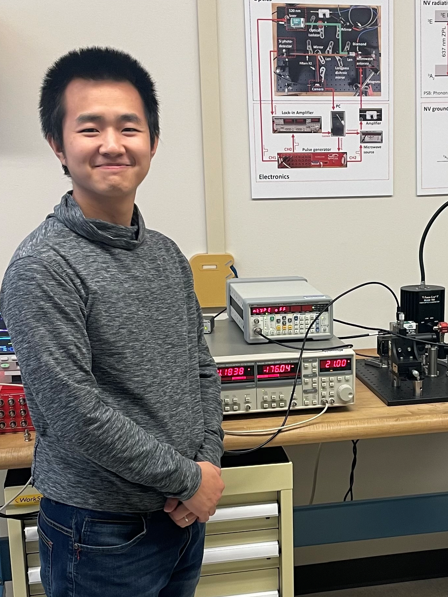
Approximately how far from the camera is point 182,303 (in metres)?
1.04

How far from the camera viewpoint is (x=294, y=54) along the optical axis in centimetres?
192

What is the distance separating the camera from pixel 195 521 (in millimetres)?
1033

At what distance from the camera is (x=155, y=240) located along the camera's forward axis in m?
1.08

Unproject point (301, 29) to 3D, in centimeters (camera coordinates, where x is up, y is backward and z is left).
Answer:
(88, -191, -25)

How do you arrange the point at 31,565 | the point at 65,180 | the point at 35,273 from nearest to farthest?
the point at 35,273 → the point at 31,565 → the point at 65,180

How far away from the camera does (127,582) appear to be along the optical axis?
0.94 metres

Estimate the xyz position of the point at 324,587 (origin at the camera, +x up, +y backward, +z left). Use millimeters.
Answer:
(-1062, -2095, -368)

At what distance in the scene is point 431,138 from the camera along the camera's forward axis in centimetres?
202

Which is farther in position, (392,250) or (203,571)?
(392,250)

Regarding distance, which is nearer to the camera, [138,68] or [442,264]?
[138,68]

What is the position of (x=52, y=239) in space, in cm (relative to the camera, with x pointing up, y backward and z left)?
(9, -91, 27)

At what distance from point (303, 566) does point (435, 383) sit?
38.6 inches

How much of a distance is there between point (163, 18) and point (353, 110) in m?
0.69

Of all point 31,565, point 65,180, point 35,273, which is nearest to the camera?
point 35,273

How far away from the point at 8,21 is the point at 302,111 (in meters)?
0.95

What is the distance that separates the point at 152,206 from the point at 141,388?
1.08m

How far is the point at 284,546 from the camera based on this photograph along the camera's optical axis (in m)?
1.34

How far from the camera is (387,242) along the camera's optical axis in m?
2.05

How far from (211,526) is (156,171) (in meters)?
1.12

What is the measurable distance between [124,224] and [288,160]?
1072 mm

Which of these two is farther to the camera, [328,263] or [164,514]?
[328,263]

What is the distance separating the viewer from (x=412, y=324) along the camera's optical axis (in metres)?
1.55
